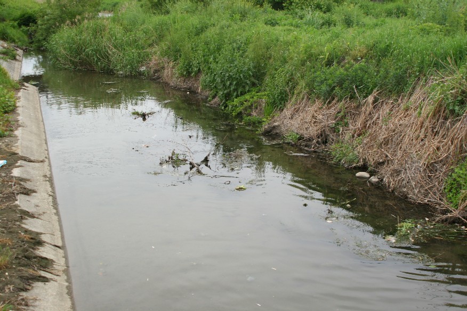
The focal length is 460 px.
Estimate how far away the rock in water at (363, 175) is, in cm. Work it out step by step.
Edges: (355, 174), (369, 175)
True span ~ 30.5 cm
Span in the image = sqrt((369 - 355)**2 + (175 - 174)**2) = 14 px
Depth = focal length * true span / span in the image = 460 * 30.5 / 14 = 1002.1 cm
